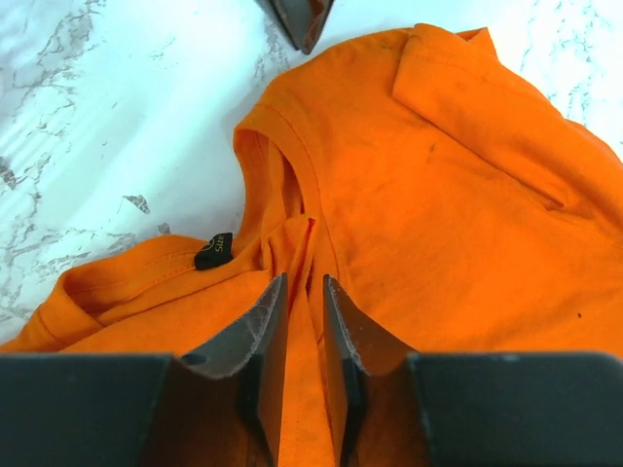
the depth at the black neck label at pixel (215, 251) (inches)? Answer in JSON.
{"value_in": 6.8}
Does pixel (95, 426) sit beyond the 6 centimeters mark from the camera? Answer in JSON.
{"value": false}
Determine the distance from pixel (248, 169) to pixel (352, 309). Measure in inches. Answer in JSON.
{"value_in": 4.2}
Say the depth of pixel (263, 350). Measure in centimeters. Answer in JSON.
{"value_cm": 8.1}
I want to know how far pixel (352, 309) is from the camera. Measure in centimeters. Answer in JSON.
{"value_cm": 10.9}
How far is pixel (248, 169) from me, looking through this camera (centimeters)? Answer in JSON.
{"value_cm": 19.1}
